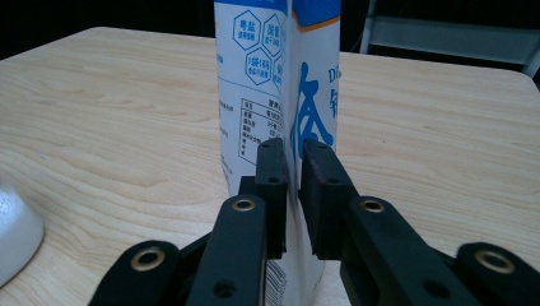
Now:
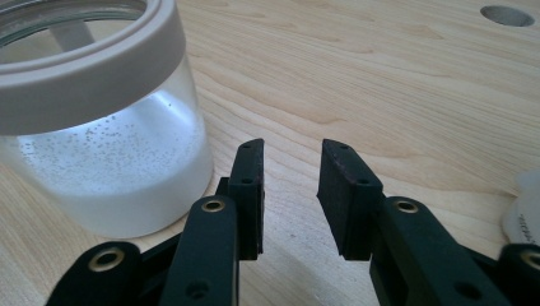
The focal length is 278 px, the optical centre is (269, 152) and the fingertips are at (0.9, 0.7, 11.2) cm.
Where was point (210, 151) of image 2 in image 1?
[44, 223]
